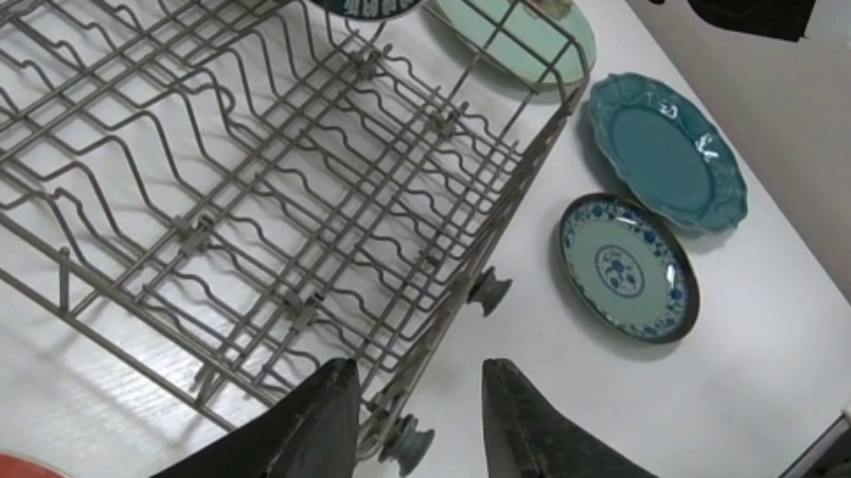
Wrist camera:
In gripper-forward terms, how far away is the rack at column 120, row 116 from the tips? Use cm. roughly 29.8 cm
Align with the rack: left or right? left
